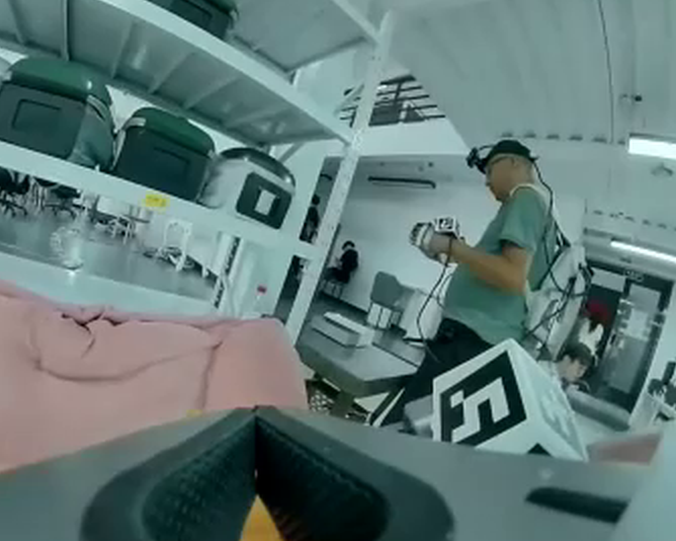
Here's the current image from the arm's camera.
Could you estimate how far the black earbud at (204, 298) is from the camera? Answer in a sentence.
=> I don't see any black earbud in this image.
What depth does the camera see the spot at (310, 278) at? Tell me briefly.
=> 1026 millimeters from the camera.
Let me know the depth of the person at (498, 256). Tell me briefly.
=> Estimated at 1050 millimeters.
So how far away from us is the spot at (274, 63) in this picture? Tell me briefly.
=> Looks like 1286 millimeters.
